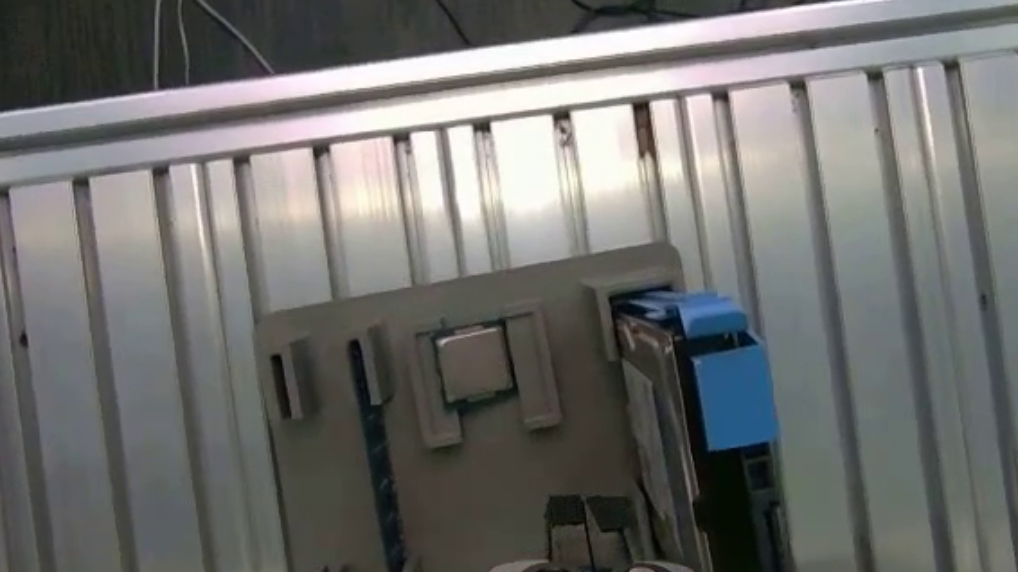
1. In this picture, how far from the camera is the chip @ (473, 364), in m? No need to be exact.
About 0.33 m.
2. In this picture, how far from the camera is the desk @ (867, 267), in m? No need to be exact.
About 0.36 m.
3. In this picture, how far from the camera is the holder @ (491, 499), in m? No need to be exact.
About 0.34 m.
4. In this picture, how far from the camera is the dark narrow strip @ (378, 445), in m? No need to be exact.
About 0.33 m.
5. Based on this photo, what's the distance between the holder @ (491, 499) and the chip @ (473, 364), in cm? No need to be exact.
They're about 7 cm apart.
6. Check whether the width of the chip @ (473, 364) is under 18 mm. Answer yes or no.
no
